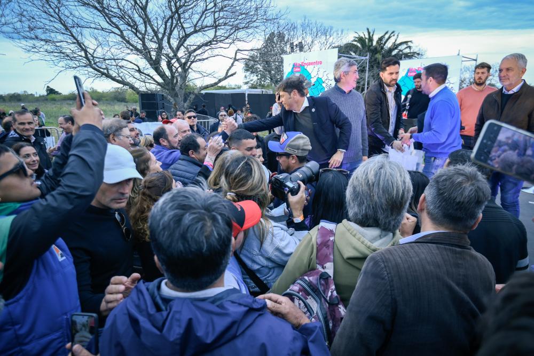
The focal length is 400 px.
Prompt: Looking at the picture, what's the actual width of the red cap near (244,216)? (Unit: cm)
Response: 14.6 cm

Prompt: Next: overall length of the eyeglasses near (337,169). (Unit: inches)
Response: 6.8 in

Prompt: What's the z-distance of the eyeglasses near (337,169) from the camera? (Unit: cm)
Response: 216.3 cm

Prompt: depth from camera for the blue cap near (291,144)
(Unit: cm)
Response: 240.3 cm

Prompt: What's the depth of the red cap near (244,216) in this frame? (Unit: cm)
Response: 147.7 cm

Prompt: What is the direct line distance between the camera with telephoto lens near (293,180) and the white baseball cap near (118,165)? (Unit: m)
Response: 0.824 m

